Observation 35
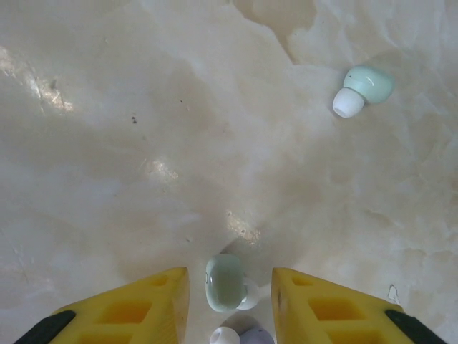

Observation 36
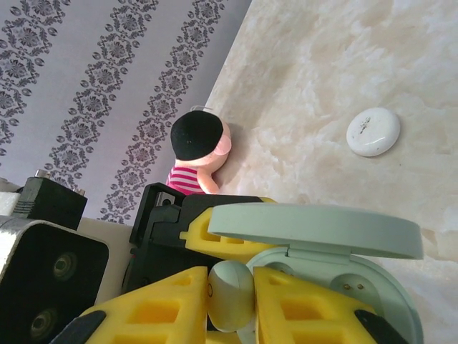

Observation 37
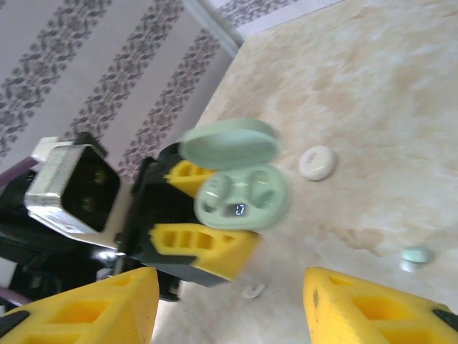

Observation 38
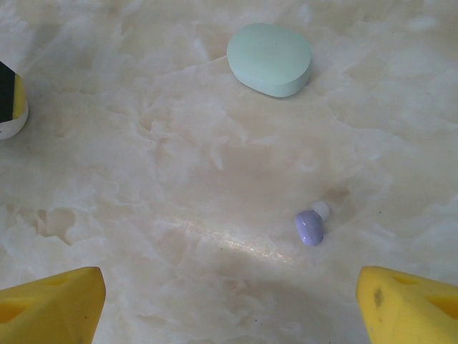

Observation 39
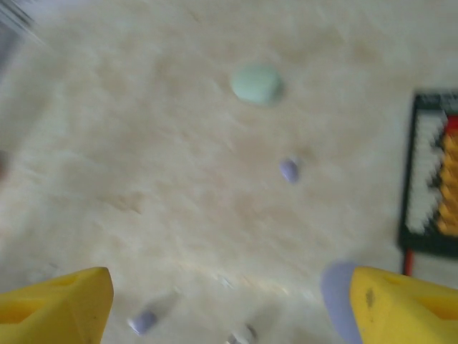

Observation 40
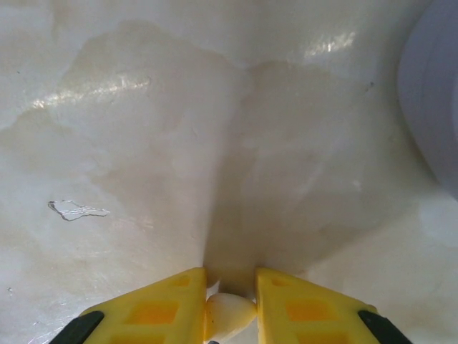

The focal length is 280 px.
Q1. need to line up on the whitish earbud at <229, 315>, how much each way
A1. left by 0.1 cm, down by 0.4 cm

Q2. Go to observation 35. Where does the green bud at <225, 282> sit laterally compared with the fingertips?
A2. left by 0.2 cm

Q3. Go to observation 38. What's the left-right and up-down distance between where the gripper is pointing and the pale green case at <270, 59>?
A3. right by 2.7 cm, up by 6.1 cm

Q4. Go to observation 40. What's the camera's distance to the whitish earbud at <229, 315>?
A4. approx. 8.6 cm

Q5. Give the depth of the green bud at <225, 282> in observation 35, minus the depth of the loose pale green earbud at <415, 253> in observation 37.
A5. -15.1 cm

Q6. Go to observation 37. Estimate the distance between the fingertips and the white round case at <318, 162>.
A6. approx. 30.0 cm

